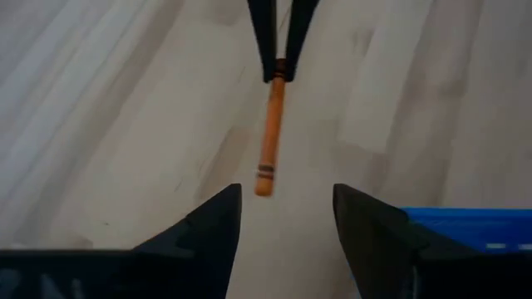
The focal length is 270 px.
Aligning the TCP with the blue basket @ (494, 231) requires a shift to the right.
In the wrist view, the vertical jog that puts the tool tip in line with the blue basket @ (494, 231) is 4.9 cm down.
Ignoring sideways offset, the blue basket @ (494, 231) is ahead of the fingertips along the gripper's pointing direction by 4.5 cm.
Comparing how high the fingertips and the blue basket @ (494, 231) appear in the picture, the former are higher.
